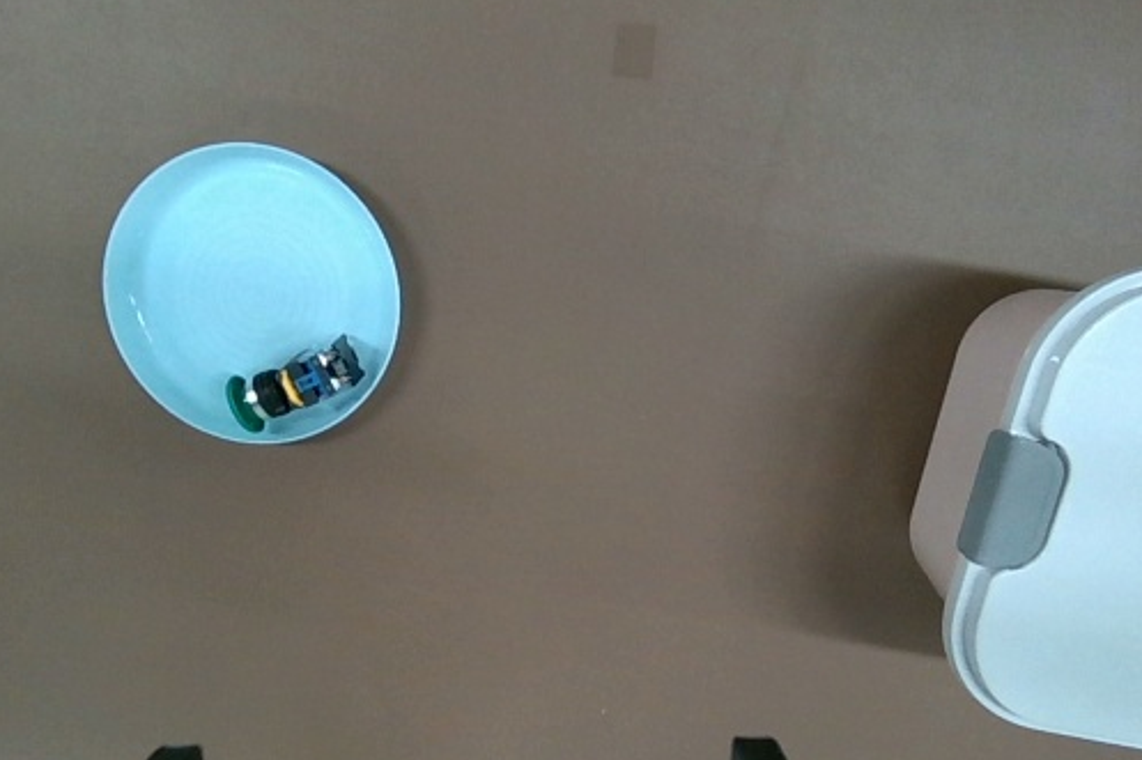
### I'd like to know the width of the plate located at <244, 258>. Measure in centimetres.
18.5

